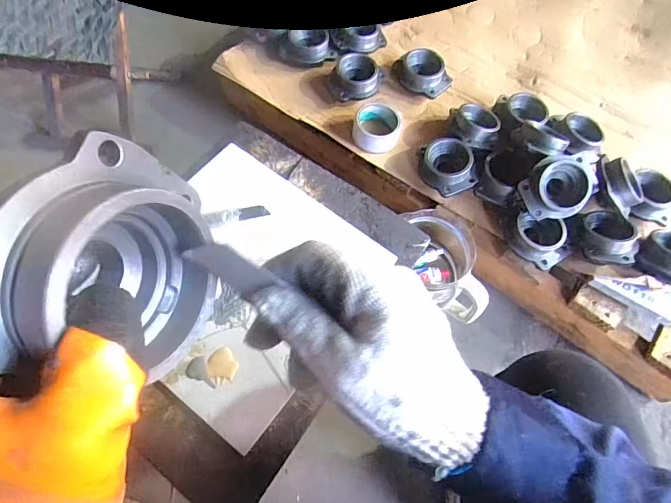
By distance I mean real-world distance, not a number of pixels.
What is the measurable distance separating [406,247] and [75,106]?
919mm

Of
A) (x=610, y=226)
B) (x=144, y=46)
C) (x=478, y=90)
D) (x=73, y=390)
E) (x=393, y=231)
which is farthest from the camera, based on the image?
(x=144, y=46)

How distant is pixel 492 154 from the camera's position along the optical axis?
32.16 inches

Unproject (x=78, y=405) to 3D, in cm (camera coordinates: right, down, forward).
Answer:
(-8.4, 5.0, 13.7)

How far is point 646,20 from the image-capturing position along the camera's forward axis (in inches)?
43.66

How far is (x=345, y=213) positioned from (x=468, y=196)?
34.3 cm

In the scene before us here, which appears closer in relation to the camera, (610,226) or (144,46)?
(610,226)

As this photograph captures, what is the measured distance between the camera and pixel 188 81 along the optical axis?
3.582 feet

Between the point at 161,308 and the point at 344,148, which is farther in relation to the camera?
the point at 344,148

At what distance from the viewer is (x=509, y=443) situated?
193mm

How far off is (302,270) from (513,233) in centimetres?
67.1

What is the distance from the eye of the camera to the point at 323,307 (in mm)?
203

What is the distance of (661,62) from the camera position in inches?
42.74

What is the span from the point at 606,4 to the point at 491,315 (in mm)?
940

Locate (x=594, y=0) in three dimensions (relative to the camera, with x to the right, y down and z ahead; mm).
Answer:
(702, -679, 1139)

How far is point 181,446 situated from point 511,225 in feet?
2.130

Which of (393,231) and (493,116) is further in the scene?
(493,116)

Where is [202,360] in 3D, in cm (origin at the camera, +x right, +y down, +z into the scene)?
(-15.9, 13.0, 50.3)

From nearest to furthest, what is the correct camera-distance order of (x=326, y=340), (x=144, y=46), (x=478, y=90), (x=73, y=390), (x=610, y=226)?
(x=73, y=390)
(x=326, y=340)
(x=610, y=226)
(x=478, y=90)
(x=144, y=46)

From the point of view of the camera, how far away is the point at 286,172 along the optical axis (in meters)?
0.636

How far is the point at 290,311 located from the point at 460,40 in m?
1.036

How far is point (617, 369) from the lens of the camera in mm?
833

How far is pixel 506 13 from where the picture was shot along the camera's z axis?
1.080m
